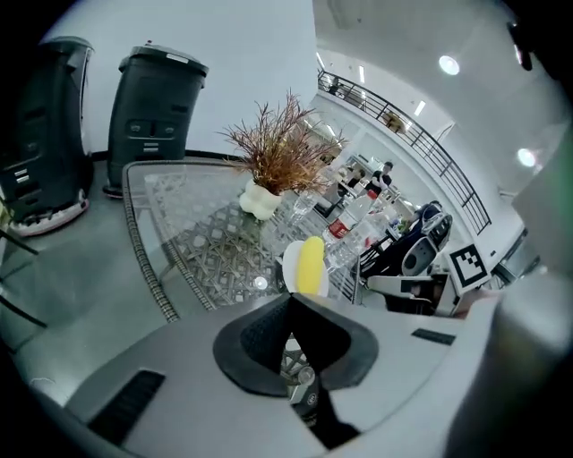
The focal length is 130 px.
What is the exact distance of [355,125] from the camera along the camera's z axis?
343.3 centimetres

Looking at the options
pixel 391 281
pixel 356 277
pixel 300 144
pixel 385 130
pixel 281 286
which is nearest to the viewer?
pixel 391 281

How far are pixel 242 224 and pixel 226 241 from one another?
0.07 meters

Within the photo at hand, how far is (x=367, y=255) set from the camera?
82.74 inches

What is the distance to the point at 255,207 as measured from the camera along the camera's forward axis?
1.036 feet

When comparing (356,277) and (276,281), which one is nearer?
(276,281)

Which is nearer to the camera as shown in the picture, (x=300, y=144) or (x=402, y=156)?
(x=300, y=144)

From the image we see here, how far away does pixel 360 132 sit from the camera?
3457 mm

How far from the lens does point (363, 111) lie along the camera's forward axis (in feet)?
10.65

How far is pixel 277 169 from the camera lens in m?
0.25

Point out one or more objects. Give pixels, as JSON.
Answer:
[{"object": "plate", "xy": [290, 265]}]

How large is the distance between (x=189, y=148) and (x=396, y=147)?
5.03m

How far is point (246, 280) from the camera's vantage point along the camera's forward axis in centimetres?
22.5

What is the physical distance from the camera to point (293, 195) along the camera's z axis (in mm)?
647

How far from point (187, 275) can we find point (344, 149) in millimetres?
5000

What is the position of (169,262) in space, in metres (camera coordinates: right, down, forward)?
(-0.177, 0.051, 0.160)

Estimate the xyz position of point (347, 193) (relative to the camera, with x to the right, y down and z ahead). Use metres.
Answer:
(1.094, -0.641, 2.338)
